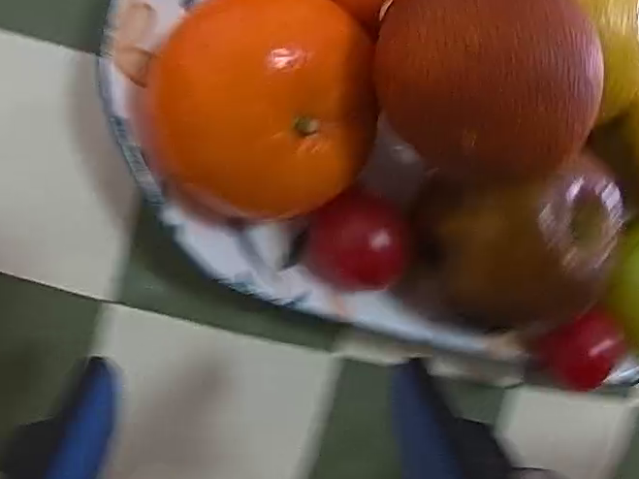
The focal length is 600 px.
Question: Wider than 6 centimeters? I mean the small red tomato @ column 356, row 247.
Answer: No

